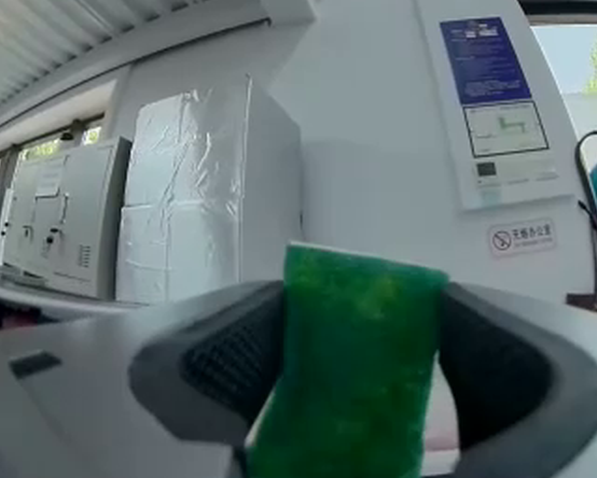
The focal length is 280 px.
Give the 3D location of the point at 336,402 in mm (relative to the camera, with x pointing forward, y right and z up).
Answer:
(103, 12, -60)

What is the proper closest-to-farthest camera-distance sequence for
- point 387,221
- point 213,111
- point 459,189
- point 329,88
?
point 213,111
point 459,189
point 387,221
point 329,88

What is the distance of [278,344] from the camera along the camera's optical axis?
106 mm

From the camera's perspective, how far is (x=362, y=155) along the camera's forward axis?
101.4cm

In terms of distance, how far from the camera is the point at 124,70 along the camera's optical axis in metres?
1.640

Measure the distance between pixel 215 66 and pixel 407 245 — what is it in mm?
1323

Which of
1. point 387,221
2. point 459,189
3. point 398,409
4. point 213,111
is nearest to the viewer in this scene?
point 398,409

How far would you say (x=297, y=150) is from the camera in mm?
993

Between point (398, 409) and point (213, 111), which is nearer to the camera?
point (398, 409)

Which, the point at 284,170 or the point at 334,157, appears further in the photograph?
the point at 334,157

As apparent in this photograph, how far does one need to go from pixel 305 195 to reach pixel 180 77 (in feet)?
3.546

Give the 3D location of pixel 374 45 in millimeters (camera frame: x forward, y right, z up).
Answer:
(1022, 318, 852)

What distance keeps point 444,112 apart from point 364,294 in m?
1.047

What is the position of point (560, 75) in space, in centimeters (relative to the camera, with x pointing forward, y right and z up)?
(95.8, 145.6, 81.7)

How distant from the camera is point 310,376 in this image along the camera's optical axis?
4.12 inches

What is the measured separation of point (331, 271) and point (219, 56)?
1650 mm

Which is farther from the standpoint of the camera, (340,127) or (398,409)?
(340,127)

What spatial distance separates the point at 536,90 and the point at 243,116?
1.090 meters

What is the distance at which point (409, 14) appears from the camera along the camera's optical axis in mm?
964

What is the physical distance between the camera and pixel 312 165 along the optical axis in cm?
107.9

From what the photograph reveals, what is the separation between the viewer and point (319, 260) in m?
0.100

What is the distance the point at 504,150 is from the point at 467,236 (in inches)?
13.35

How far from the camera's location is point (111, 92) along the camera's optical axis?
1770mm
